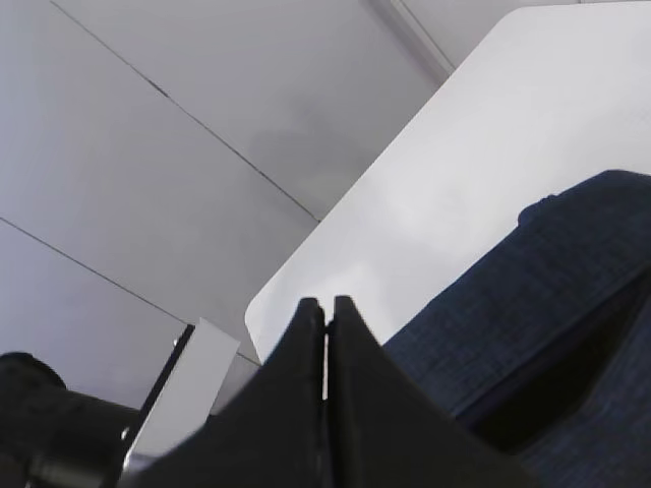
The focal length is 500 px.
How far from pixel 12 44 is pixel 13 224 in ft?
1.199

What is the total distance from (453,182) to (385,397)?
0.533 m

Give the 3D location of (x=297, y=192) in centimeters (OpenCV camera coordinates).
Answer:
(-7.4, -8.1, 122.0)

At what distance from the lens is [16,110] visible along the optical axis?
97.8 cm

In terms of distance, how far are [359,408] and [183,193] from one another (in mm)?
1123

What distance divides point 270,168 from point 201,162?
0.156 meters

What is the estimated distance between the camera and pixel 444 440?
6.5cm

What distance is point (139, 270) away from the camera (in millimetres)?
1183

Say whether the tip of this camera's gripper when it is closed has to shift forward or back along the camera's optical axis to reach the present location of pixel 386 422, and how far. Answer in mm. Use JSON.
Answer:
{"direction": "back", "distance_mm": 52}

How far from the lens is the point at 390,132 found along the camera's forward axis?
1.217m

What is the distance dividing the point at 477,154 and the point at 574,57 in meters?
0.144

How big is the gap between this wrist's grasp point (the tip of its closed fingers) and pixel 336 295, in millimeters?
503

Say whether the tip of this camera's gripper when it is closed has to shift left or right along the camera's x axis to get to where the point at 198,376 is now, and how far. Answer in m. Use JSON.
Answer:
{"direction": "left", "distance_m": 0.063}

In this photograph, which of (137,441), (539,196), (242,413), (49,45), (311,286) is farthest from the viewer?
(49,45)

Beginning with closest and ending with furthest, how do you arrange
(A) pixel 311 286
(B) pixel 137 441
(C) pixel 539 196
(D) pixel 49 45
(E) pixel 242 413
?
(E) pixel 242 413 < (B) pixel 137 441 < (C) pixel 539 196 < (A) pixel 311 286 < (D) pixel 49 45

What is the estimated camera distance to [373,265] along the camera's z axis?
602 millimetres

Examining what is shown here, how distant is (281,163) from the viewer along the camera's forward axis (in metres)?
1.179

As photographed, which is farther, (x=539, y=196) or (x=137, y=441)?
(x=539, y=196)

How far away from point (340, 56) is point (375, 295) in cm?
70.2

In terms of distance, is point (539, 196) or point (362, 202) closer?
point (539, 196)

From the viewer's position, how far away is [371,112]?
118.1cm

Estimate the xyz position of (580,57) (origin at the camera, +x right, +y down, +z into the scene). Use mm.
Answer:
(275, -183, 549)

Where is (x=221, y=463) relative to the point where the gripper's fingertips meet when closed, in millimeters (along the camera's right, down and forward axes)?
(-11, 3, -62)

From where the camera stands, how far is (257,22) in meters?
1.029

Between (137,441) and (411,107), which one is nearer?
(137,441)

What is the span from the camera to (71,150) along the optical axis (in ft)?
3.406

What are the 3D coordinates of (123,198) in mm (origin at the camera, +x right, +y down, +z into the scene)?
(-450, -59, 1106)
